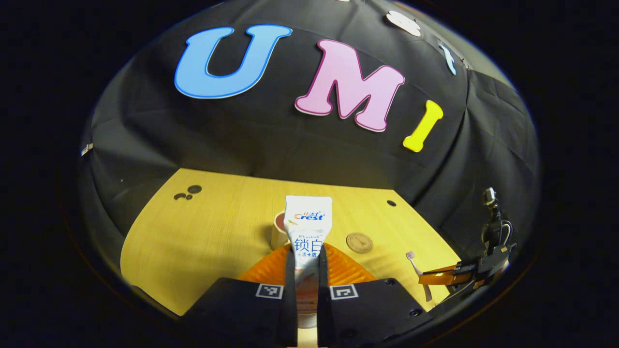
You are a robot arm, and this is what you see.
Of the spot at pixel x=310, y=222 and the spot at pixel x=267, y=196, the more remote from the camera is the spot at pixel x=267, y=196.
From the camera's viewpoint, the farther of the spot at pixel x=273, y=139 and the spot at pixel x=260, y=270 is the spot at pixel x=273, y=139.
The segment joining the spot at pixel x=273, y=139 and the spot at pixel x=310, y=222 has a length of 16 inches.
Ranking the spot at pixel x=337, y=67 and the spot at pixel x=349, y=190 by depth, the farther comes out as the spot at pixel x=349, y=190.
